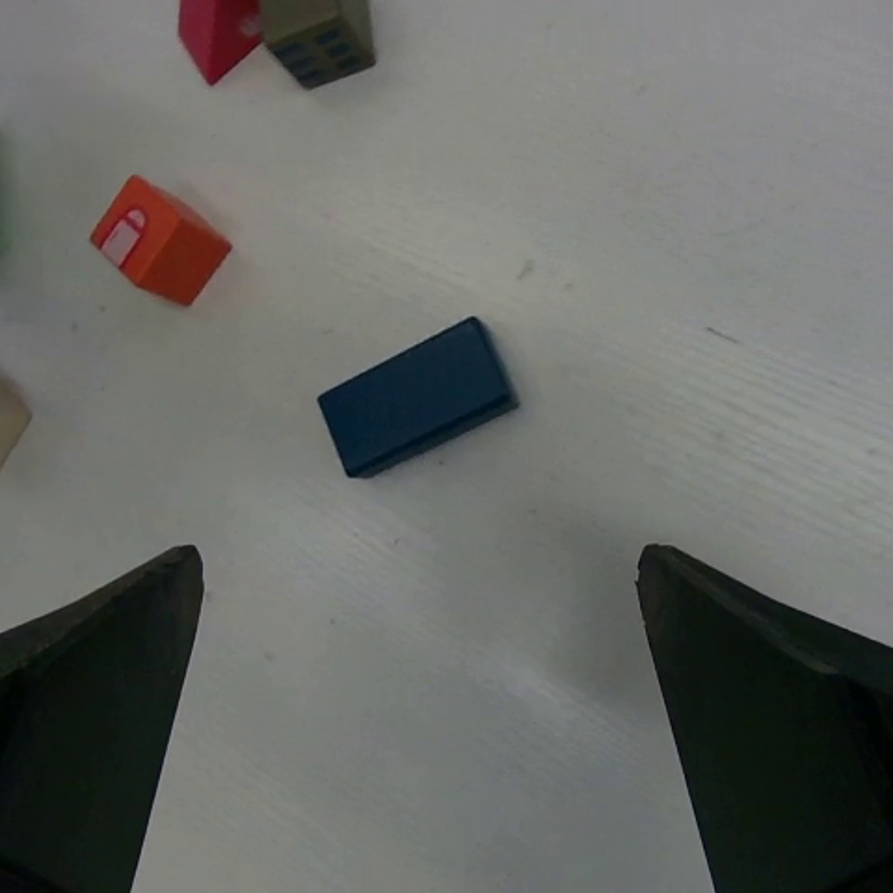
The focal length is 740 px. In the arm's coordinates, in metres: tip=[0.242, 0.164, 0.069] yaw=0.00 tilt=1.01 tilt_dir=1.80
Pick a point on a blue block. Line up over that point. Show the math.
Blue block: at (417, 393)
Where the gripper would land: (517, 540)
Error right in the picture ≈ -0.028 m
Error up in the picture ≈ 0.045 m
Picture right, in the arm's axes = (cos(yaw), sin(yaw)) = (cos(0.00), sin(0.00)) = (1.000, 0.000)
Picture up, in the arm's axes = (-sin(yaw), cos(yaw)) = (0.000, 1.000)
Move = error right × picture right + error up × picture up = -0.028 × (1.000, 0.000) + 0.045 × (0.000, 1.000) = (-0.028, 0.045) m
Goal = tip + move = (0.242, 0.164) + (-0.028, 0.045) = (0.214, 0.209) m
Length of the move = √((-0.028)² + 0.045²) = 0.053 m
Already lined up (within 0.02 m)? 0.053 ≥ 0.02, so no
